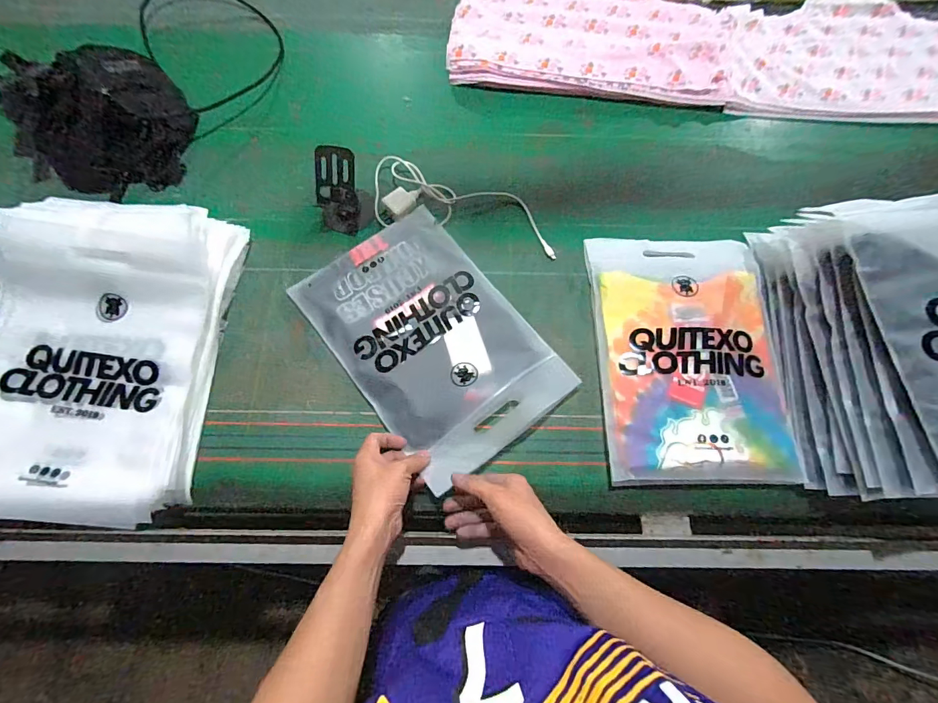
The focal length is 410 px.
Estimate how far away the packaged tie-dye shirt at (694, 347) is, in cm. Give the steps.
Endpoints: (693, 242), (693, 484)
True size ~ 33.5 cm
Apparent size = 484 - 242 = 242 px
Depth = focal length * true size / apparent size = 410 * 33.5 / 242 = 56.8 cm
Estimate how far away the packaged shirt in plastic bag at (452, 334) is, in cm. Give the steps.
Endpoints: (363, 241), (509, 445)
True size ~ 35.2 cm
Apparent size = sqrt((509 - 363)**2 + (445 - 241)**2) = 251 px
Depth = focal length * true size / apparent size = 410 * 35.2 / 251 = 57.5 cm
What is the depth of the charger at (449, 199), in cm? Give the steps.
Endpoints: (373, 212), (552, 247)
True size ~ 28.7 cm
Apparent size = sqrt((552 - 373)**2 + (247 - 212)**2) = 182 px
Depth = focal length * true size / apparent size = 410 * 28.7 / 182 = 64.7 cm
